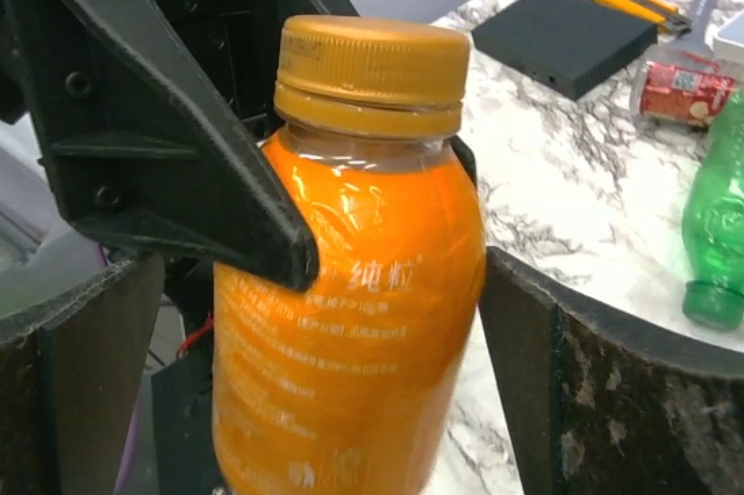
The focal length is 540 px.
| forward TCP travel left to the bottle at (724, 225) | 10.6 cm. |
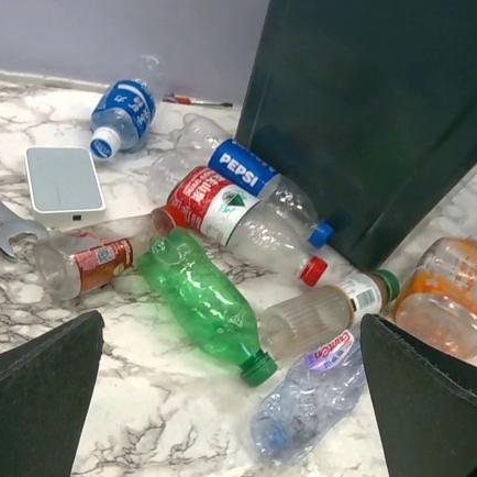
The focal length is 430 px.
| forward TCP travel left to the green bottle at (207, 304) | 13.6 cm. |
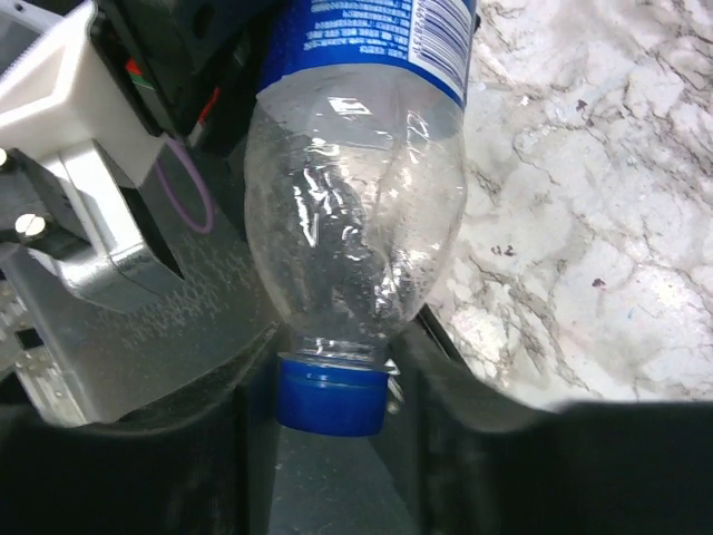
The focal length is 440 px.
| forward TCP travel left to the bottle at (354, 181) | 0.8 cm. |
